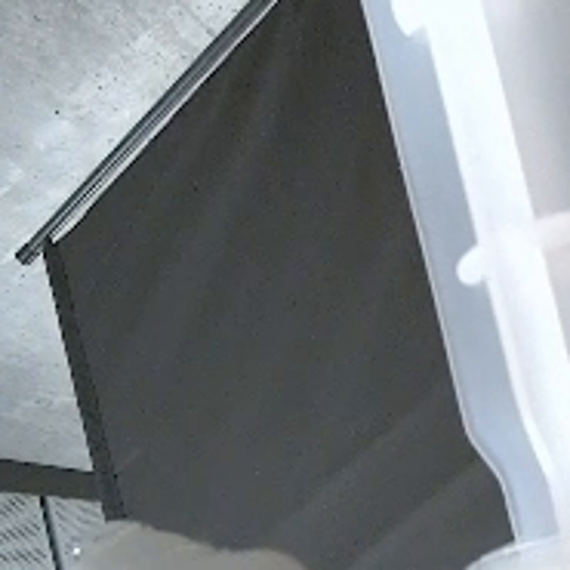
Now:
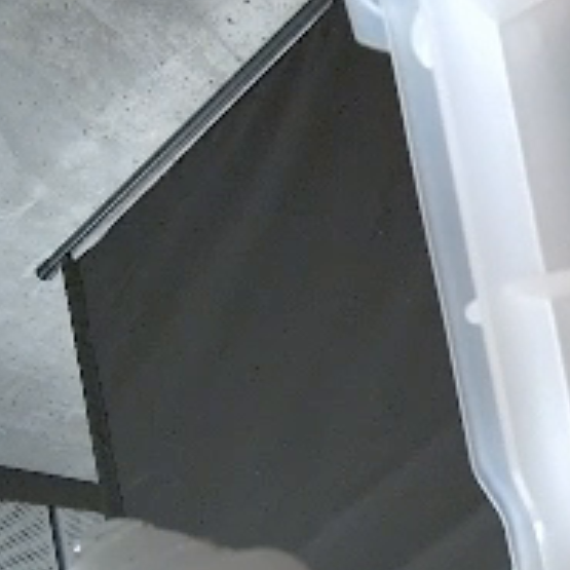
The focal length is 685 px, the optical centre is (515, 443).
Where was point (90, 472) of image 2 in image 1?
[82, 460]
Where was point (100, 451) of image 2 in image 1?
[91, 433]
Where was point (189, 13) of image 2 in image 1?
out of view
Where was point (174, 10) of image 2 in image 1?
out of view
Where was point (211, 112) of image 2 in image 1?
[185, 87]
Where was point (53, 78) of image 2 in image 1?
[24, 58]
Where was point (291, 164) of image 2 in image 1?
[268, 136]
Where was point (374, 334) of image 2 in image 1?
[359, 300]
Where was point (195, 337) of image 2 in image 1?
[181, 313]
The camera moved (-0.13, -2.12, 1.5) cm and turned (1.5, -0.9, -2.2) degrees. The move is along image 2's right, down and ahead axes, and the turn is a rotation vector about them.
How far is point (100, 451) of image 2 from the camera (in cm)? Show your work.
In image 1: (91, 433)
Lens distortion: small
With the camera's turn undone = (91, 433) rotated by (-1.5, 0.9, 2.2) degrees = (106, 435)
Disparity in y = 435 − 451 = -16 px
Pixels from centre = 435 − 443 = -8 px
Depth = (focal length × move down − pixels from centre × move ahead) / disparity = (685 × (-2.12) − (-8) × 1.5) / (-16) = (-1452.2 − (-12)) / (-16) = -1440.2 / (-16) = 90.0 cm
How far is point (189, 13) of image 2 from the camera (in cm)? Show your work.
In image 1: out of view, so can't triangulate
Depth ≈ 91.7 cm
